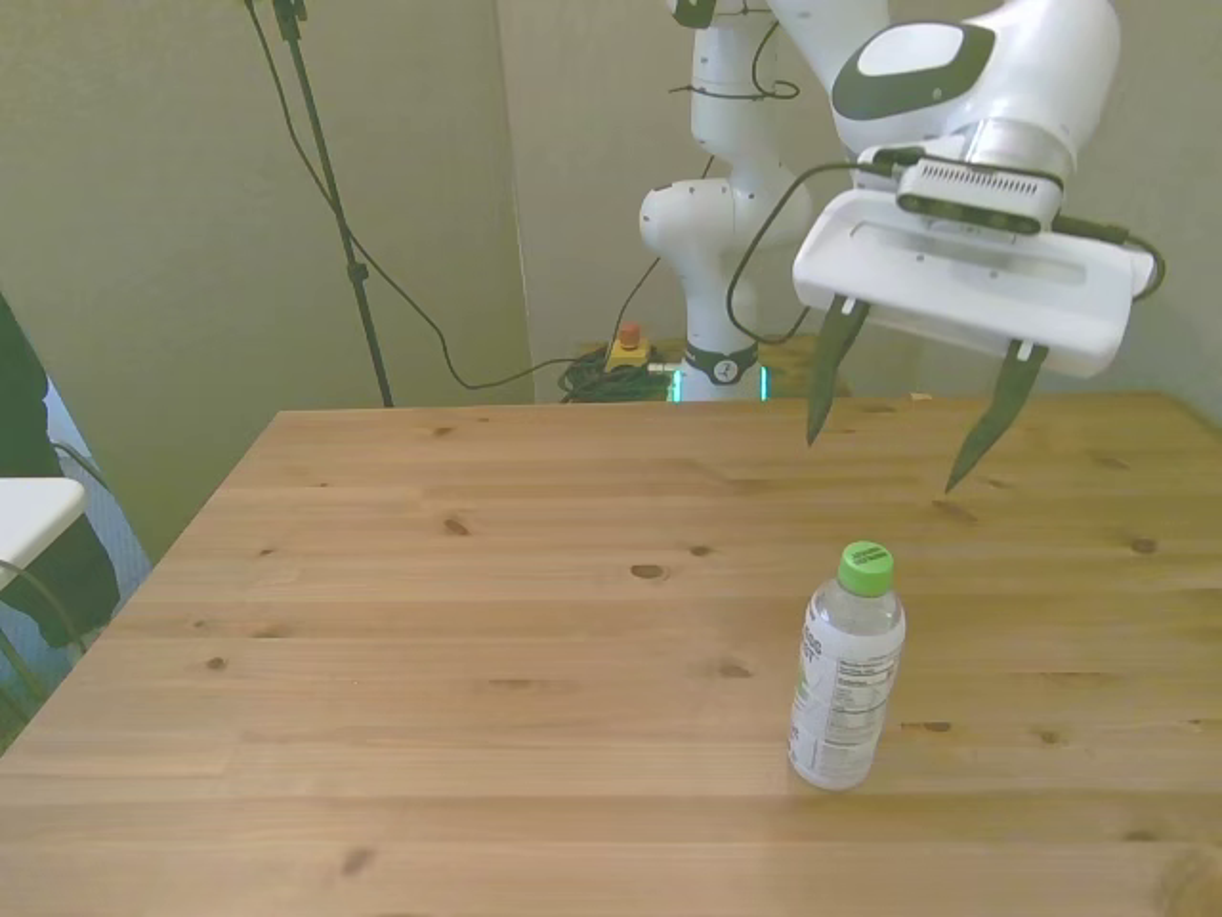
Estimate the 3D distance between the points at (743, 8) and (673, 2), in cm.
7.8
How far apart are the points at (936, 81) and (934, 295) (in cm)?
14.8
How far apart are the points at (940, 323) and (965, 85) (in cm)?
15.6
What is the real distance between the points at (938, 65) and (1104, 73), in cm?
10.0
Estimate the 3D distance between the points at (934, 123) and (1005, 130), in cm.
5.7
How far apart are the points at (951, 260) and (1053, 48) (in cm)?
14.7
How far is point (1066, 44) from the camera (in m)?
0.468
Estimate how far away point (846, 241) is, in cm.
50.0
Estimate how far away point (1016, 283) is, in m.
0.450
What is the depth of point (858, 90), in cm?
52.2
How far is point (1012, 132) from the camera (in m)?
0.458
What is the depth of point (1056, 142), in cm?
45.6
